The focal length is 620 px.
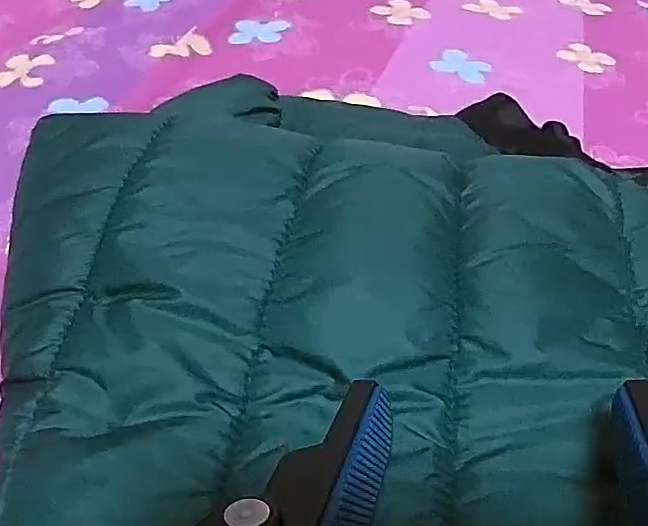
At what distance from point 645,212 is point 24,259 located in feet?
0.61

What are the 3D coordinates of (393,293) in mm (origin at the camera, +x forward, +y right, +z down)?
(148, 17, 7)

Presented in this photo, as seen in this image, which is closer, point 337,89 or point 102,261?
point 102,261

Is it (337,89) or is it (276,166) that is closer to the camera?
(276,166)

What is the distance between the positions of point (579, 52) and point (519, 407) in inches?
12.66

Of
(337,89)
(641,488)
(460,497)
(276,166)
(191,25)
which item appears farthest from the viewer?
(191,25)

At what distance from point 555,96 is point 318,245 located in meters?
0.23

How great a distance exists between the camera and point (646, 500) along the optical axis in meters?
0.08

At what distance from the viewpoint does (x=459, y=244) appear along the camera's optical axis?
0.523 feet

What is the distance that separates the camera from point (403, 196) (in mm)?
169

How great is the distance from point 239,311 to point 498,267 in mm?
66

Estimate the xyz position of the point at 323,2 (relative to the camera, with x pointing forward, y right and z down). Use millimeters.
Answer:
(401, -8, -178)

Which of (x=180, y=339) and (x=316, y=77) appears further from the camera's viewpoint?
(x=316, y=77)

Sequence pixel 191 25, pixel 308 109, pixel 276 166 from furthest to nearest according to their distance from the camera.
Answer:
pixel 191 25, pixel 308 109, pixel 276 166

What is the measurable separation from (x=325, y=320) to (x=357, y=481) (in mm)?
50

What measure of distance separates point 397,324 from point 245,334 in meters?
0.04

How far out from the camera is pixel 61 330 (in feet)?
0.47

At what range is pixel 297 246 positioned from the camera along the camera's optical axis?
16.0 centimetres

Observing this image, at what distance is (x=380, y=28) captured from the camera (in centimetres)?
37.5

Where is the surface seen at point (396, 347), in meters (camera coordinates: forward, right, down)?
(0.139, 0.016, 0.019)

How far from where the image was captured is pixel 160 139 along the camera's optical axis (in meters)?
0.19

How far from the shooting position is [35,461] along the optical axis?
122 mm

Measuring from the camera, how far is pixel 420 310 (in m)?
0.14
